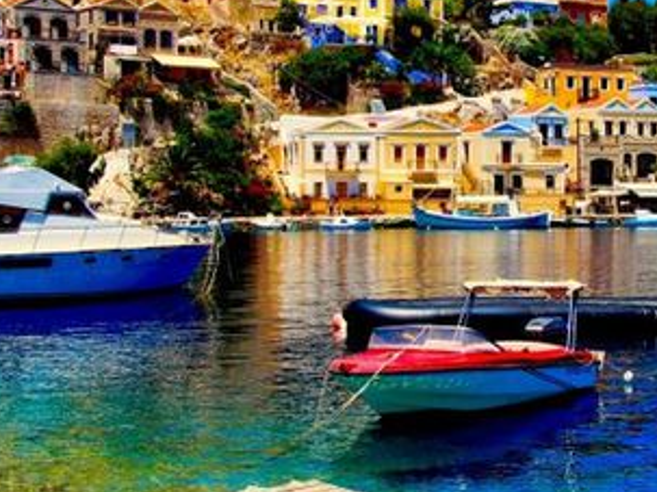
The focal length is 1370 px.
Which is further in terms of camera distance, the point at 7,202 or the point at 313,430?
the point at 7,202

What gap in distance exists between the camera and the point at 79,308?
44235 millimetres

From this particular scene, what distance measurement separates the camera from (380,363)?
2317cm

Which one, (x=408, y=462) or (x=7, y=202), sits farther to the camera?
(x=7, y=202)

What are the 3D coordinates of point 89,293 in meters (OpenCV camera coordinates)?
(-7.72, 1.53, 45.50)

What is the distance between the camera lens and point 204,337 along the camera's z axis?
121ft

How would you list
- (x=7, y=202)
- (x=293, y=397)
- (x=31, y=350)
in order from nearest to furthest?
(x=293, y=397)
(x=31, y=350)
(x=7, y=202)

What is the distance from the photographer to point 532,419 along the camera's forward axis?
78.8 ft

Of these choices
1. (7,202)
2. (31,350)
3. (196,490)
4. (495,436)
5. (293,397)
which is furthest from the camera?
(7,202)

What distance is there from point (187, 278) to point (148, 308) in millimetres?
4631

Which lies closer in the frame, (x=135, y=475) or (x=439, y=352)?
(x=135, y=475)

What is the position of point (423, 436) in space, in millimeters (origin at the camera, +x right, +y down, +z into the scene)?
(1579, 3130, 22581)

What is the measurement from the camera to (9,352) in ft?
112

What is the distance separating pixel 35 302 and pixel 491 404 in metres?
23.7

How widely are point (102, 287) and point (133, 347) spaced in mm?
11325

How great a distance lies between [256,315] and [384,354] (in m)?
18.7

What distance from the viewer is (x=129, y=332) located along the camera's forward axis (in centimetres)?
3803

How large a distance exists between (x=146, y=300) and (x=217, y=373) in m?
17.0

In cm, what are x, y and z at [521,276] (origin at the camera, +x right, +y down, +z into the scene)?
(771, 121, 5434)

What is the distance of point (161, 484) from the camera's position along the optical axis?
1928 cm

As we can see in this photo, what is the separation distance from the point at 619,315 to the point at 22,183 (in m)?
19.8

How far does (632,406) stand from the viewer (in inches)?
1015

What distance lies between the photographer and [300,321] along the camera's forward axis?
40332 mm
